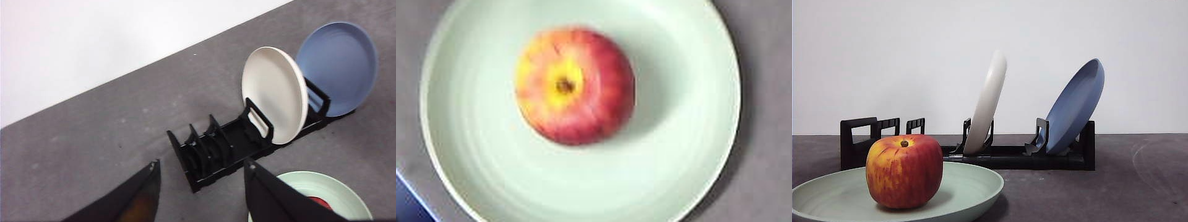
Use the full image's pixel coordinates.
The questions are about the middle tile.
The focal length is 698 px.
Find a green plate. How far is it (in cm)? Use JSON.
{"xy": [654, 184], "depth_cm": 43.3}
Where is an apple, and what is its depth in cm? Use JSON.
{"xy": [573, 86], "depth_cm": 39.0}
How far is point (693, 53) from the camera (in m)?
0.452
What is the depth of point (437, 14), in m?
0.471
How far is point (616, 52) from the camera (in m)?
0.399
